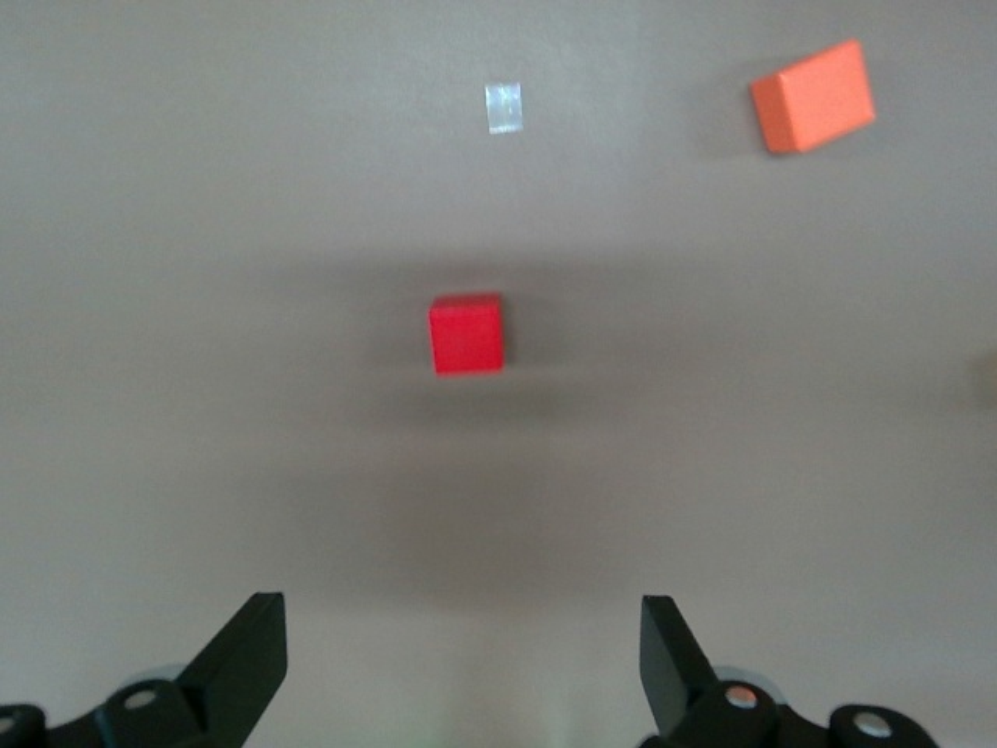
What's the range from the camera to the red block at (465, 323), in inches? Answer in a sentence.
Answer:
Along the camera's viewing axis, the red block at (465, 323) is 16.4 inches out.
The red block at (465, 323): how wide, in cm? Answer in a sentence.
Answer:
The span of the red block at (465, 323) from edge to edge is 5.1 centimeters.
